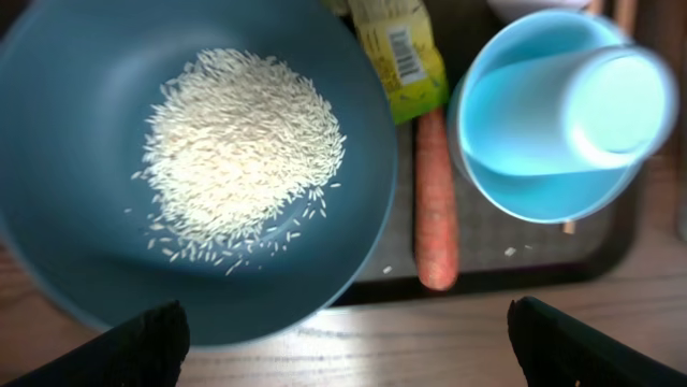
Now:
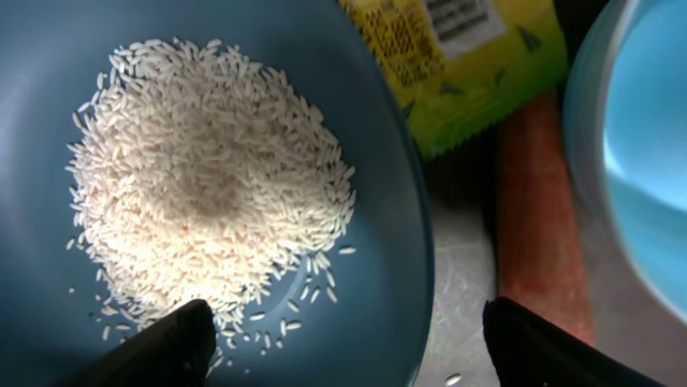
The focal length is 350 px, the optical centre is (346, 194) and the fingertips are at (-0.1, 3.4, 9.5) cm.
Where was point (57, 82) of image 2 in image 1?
[154, 63]
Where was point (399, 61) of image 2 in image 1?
[385, 82]
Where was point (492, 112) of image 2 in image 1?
[419, 110]
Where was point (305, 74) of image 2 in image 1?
[324, 83]
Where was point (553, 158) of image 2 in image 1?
[442, 138]
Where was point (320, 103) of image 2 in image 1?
[330, 99]
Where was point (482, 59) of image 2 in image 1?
[416, 87]
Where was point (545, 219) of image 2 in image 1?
[438, 166]
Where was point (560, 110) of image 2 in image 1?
[445, 115]
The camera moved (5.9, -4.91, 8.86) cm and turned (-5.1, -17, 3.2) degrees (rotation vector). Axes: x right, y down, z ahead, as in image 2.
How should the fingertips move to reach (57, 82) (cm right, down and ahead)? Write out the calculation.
Same point in image 1: (154, 63)
Lens distortion: small
Corrected for the turn = (154, 63) rotated by (5.1, 17, -3.2) degrees = (262, 50)
Shift in x = 262 - 57 = 205 px
Pixels from centre = 262 - 346 = -84 px
Depth = (focal length * move right - pixels from centre * move ahead) / shift = (350 * 5.9 - (-84) * 8.86) / 205 = (2065 - (-744.24)) / 205 = 2809.24 / 205 = 13.7 cm
Right of the camera: about -11.5 cm
Down from the camera: about -4.5 cm
From the fingertips = (right, down, depth) - fingertips = (-11.5, -4.5, 13.7) - (-0.1, 3.4, 9.5) = (-11.4, -7.9, 4.2) cm
Between the fingers? no
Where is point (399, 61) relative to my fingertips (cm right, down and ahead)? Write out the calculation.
Same point in image 1: (385, 82)
Lens distortion: small
Corrected for the turn = (385, 82) rotated by (5.1, 17, -3.2) degrees = (492, 30)
Shift in x = 492 - 399 = 93 px
Pixels from centre = 492 - 346 = 146 px
Depth = (focal length * move right - pixels from centre * move ahead) / shift = (350 * 5.9 - 146 * 8.86) / 93 = (2065 - 1293.56) / 93 = 771.44 / 93 = 8.3 cm
Right of the camera = (x - centre x) * depth / focal length = (399 - 346) * 8.3 / 350 = 1.3 cm
Down from the camera = (y - centre y) * depth / focal length = (61 - 194) * 8.3 / 350 = -3.2 cm
From the fingertips = (right, down, depth) - fingertips = (1.3, -3.2, 8.3) - (-0.1, 3.4, 9.5) = (1.4, -6.6, -1.2) cm
Between the fingers? no
